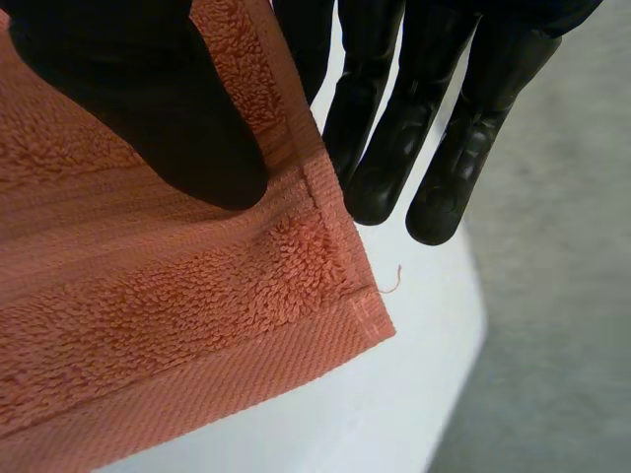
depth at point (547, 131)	53.5 cm.
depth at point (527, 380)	64.6 cm.
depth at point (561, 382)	61.6 cm.
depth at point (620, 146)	49.6 cm.
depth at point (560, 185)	54.4 cm.
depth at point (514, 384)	66.1 cm.
